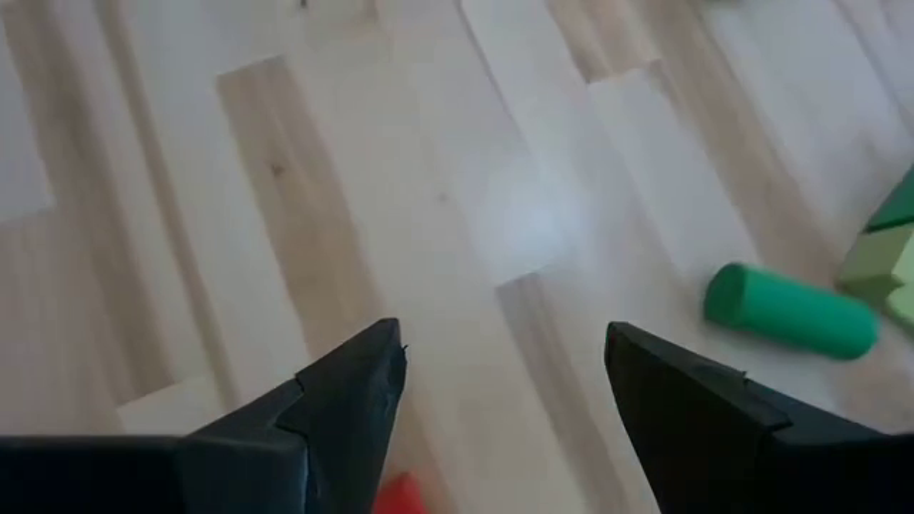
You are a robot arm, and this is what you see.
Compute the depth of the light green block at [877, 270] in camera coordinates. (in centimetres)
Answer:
Roughly 21 centimetres.
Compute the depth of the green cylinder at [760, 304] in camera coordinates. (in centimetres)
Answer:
Roughly 20 centimetres.
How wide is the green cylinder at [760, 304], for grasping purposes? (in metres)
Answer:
I'd estimate 0.03 metres.
